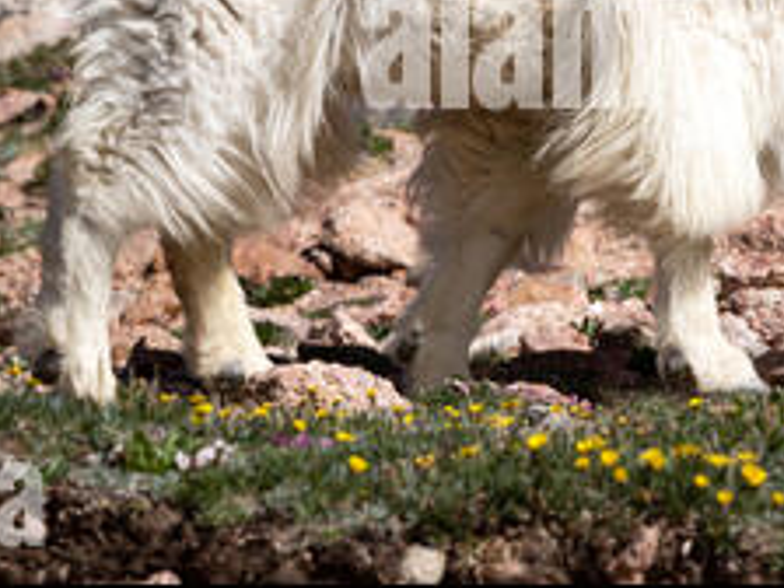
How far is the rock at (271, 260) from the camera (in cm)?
1068.0
